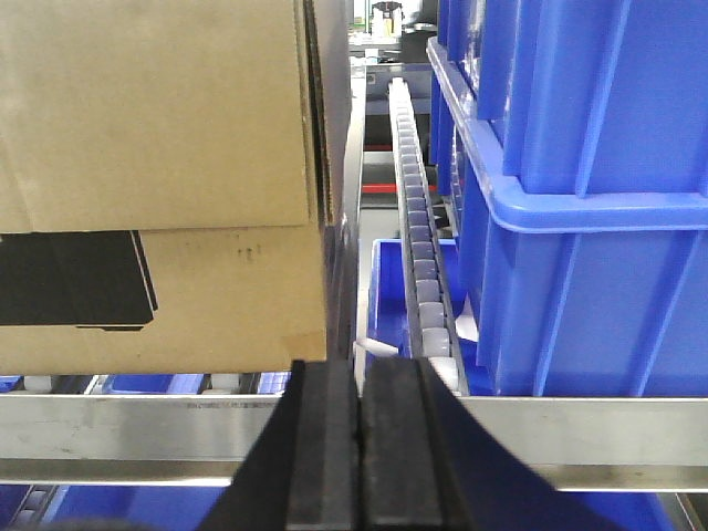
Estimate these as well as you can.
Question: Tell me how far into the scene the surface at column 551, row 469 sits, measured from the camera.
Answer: Around 40.6 centimetres

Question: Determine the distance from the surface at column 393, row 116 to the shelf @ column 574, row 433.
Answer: Around 73.4 centimetres

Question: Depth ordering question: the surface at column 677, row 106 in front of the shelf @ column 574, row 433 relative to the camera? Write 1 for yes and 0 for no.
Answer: 1

